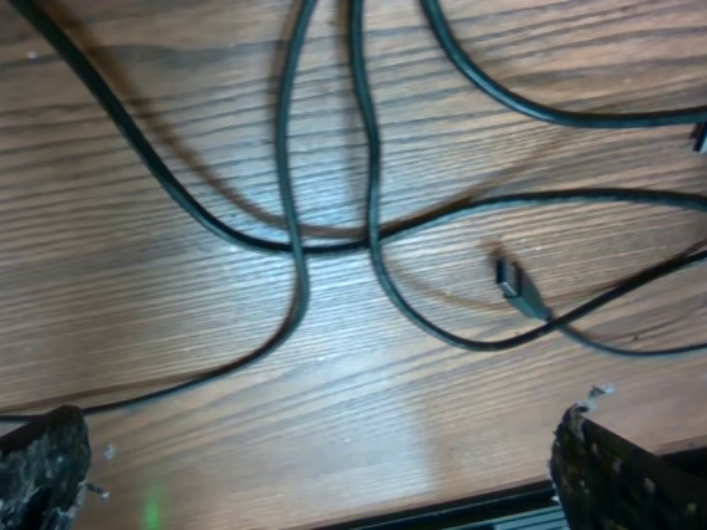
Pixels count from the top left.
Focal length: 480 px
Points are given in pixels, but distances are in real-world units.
Q: how far away is the spot at (492, 461) from the spot at (413, 156)
Tell me briefly.
A: ~261 mm
Q: Distance between the spot at (603, 237) and the spot at (121, 124) please
Answer in a sentence.
A: It's about 196 mm.
Q: Taking depth into account, what's the distance between the spot at (492, 87) and the spot at (451, 246)? Tell me briefly.
A: Close to 68 mm.
Q: Depth to the spot at (413, 156), please. Answer in a sentence.
A: It's roughly 170 mm from the lens.
Q: Of the two, the spot at (603, 237) and the spot at (121, 124), which is closest to the camera? Answer in a sentence.
A: The spot at (121, 124) is the nearer one.
